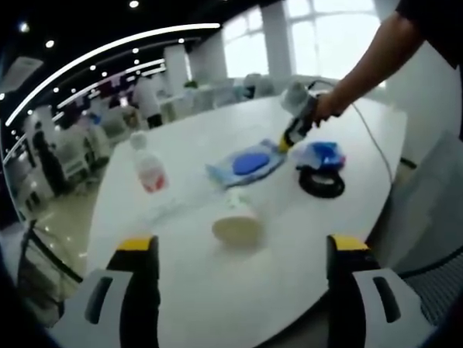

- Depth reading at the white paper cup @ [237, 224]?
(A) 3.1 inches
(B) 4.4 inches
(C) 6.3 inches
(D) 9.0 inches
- (D)
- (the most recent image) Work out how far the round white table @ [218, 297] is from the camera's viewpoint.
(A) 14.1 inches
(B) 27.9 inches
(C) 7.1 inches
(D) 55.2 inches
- (C)
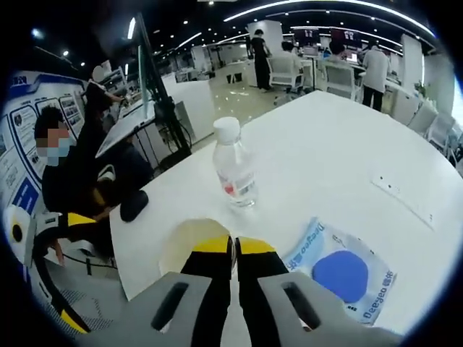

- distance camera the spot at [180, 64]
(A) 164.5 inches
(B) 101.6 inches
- (A)
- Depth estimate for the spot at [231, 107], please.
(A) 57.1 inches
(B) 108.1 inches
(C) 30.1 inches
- (B)
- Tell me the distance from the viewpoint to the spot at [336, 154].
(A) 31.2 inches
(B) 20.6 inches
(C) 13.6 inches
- (C)
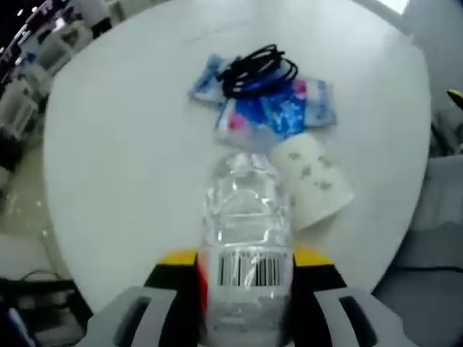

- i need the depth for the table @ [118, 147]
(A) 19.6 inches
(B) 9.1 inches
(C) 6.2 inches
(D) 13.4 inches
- (B)
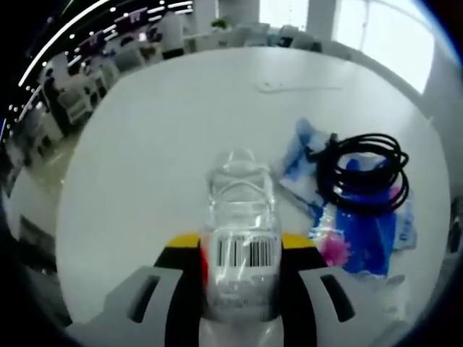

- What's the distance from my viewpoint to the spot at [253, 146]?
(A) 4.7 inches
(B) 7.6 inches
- (B)
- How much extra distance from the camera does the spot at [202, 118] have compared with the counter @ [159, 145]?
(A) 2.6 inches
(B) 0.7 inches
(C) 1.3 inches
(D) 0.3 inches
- (C)
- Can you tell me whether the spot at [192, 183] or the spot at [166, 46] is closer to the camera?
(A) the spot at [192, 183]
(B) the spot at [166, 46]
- (A)
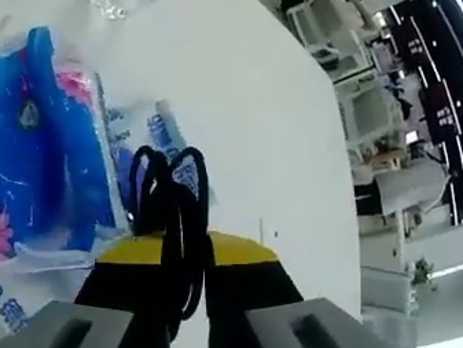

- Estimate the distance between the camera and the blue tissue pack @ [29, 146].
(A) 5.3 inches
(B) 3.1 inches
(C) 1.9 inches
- (A)
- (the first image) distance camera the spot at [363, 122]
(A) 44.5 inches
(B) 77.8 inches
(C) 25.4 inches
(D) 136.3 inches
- (C)
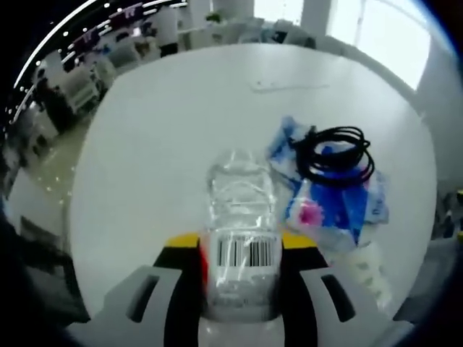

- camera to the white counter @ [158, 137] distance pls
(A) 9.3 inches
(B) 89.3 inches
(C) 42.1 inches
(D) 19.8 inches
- (A)
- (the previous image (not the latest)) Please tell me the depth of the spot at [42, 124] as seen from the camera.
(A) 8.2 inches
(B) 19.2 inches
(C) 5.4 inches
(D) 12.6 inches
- (C)
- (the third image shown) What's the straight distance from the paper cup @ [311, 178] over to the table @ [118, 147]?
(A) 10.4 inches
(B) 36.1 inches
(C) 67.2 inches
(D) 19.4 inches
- (A)
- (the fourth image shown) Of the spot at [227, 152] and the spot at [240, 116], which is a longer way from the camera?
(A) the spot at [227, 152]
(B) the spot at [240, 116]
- (B)
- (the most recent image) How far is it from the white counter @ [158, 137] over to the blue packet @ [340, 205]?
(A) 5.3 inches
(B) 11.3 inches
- (B)
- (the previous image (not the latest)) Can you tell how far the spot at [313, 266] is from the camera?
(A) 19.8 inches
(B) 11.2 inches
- (A)
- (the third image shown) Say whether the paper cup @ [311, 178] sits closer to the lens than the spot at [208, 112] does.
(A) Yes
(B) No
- (A)
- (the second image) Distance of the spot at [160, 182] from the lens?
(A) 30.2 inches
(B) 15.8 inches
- (B)
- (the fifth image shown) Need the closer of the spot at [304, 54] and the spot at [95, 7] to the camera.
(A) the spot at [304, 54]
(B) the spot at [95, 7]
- (B)
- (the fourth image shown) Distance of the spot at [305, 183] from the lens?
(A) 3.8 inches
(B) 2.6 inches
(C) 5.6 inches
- (C)
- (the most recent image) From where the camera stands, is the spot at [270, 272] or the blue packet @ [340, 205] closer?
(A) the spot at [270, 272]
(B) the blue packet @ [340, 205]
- (A)
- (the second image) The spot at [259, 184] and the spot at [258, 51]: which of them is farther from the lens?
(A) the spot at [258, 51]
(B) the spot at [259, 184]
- (A)
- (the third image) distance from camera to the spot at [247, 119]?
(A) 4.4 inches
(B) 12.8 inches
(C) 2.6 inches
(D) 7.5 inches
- (D)
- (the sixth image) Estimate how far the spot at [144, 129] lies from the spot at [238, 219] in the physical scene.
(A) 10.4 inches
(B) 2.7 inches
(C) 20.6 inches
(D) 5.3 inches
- (A)
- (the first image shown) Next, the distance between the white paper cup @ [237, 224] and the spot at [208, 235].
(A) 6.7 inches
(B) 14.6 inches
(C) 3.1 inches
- (C)
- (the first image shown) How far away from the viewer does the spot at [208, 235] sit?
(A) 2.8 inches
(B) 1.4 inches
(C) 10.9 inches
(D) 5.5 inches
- (C)
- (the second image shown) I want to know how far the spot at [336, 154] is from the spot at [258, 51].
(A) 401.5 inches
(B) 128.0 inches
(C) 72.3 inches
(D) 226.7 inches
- (B)
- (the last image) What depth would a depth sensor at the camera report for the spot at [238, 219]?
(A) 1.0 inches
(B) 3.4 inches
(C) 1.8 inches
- (B)
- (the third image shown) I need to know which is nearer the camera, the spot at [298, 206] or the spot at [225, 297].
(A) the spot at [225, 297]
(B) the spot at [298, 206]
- (A)
